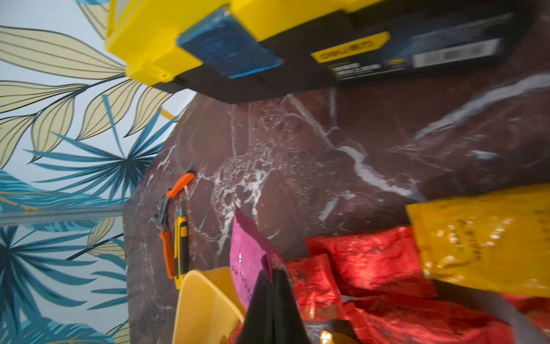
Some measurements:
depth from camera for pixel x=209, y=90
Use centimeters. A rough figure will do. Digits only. 27
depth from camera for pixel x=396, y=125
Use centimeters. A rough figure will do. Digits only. 19
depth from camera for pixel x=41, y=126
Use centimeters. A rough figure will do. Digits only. 41
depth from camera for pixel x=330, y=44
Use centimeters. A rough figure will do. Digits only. 13
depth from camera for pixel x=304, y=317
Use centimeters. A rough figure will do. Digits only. 21
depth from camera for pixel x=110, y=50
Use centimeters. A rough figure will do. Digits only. 21
